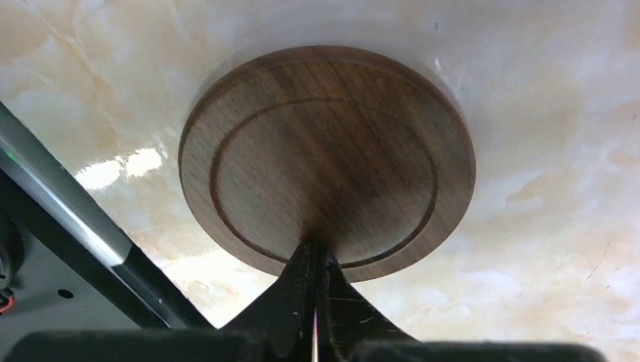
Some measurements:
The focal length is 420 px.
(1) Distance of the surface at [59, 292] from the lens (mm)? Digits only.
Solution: 167
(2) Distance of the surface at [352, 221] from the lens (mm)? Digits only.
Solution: 138
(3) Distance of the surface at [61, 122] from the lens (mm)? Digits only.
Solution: 125
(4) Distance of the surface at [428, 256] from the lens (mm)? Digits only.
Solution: 155
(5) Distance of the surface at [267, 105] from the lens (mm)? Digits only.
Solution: 113
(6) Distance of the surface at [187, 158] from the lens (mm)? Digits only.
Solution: 124
